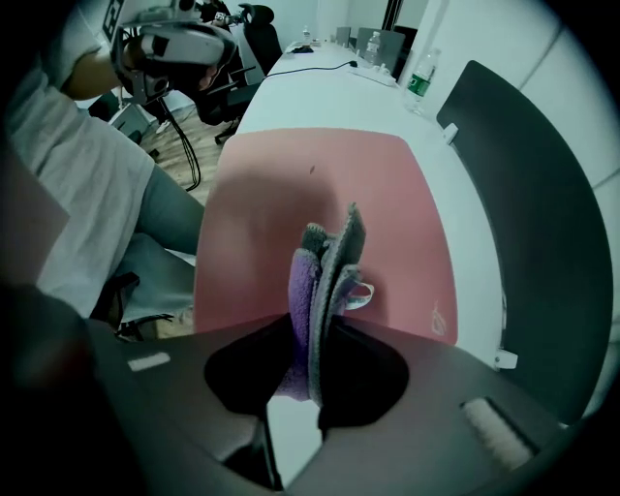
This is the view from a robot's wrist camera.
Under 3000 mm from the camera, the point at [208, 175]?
Yes
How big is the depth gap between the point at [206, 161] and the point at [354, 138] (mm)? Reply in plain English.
With the point at [354, 138] set to zero depth, the point at [206, 161] sits at 924 mm.
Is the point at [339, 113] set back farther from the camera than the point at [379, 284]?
Yes
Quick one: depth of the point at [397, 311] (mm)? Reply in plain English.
The point at [397, 311] has a depth from the camera of 171 mm.
